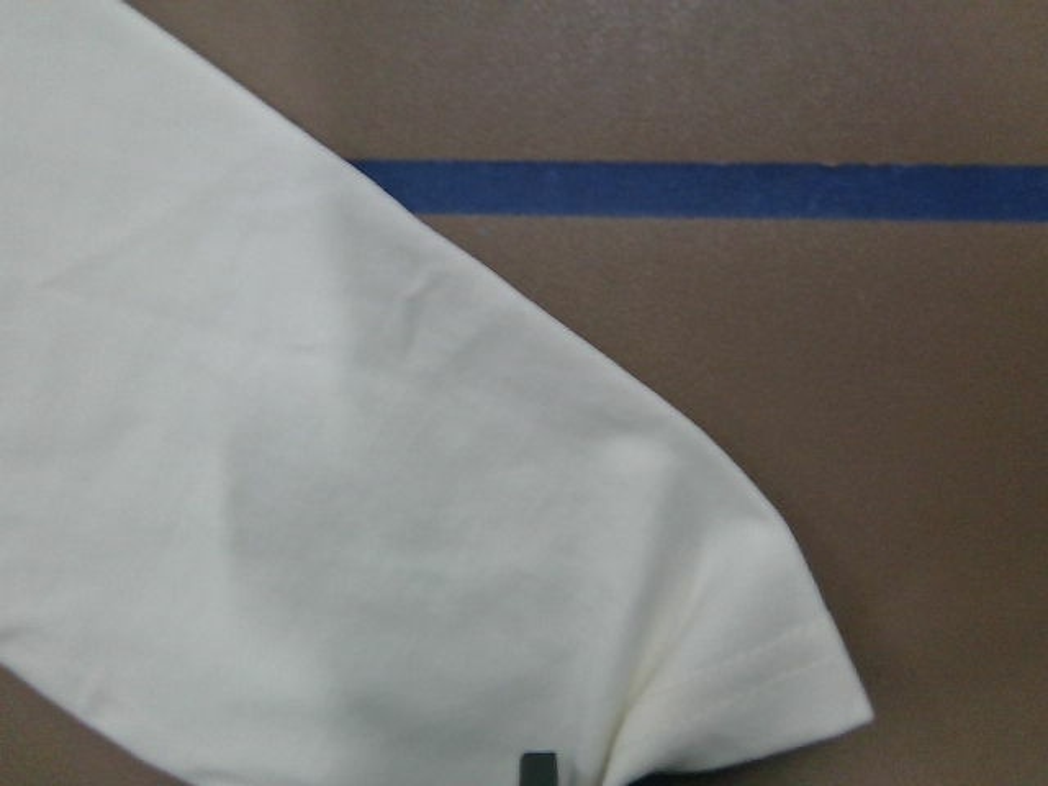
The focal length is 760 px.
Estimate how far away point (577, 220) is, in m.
0.14
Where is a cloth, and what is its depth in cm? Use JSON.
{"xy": [347, 524], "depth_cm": 15.3}
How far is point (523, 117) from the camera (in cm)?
14.3
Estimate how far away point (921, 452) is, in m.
0.14
